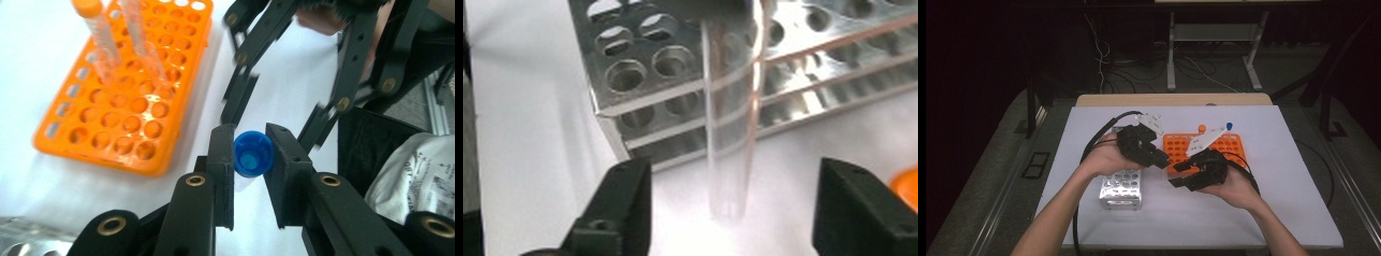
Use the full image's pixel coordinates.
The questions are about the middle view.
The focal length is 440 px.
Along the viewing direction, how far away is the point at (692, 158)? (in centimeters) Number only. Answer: 25.3
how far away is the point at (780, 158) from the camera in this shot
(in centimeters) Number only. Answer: 25.5
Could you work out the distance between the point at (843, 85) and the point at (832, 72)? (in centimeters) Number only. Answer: 3.0
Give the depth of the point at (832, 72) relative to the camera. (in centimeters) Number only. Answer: 23.3
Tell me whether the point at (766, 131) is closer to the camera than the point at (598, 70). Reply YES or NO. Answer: NO
